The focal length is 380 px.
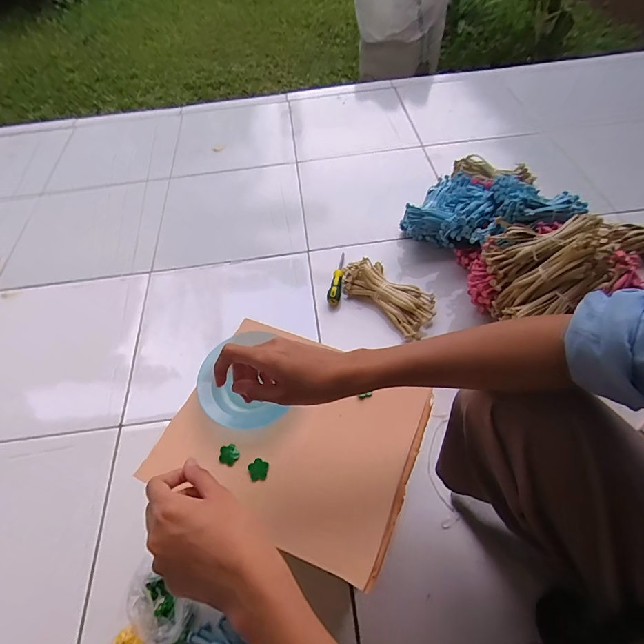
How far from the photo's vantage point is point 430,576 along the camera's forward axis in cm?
57.3

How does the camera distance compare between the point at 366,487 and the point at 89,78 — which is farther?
the point at 89,78

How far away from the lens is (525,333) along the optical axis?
33.2 cm

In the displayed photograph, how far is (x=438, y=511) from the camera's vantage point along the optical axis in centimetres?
61.3

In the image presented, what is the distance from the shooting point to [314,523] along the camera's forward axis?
404 millimetres

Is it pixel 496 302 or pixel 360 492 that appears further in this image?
pixel 496 302

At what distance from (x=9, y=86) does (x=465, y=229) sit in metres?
2.303

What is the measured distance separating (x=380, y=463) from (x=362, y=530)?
0.237 feet

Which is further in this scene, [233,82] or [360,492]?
[233,82]

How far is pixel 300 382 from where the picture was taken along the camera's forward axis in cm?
34.1

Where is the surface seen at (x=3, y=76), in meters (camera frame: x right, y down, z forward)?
(-1.584, -1.221, 1.913)

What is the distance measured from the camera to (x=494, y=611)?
539 millimetres

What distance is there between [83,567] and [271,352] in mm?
542

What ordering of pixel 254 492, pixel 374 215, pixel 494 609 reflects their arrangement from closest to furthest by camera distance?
pixel 254 492 → pixel 494 609 → pixel 374 215

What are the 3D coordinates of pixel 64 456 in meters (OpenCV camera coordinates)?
(-0.456, 0.237, 0.680)

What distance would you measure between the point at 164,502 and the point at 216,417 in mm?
174

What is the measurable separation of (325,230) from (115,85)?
1.420m

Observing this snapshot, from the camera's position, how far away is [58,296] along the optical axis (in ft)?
3.118

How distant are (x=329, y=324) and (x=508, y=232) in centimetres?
38.9

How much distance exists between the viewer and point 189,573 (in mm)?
260

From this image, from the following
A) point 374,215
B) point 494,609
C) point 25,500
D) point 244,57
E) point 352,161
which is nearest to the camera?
point 494,609

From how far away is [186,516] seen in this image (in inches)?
10.67

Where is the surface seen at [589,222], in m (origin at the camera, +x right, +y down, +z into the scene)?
(0.460, -0.171, 0.660)
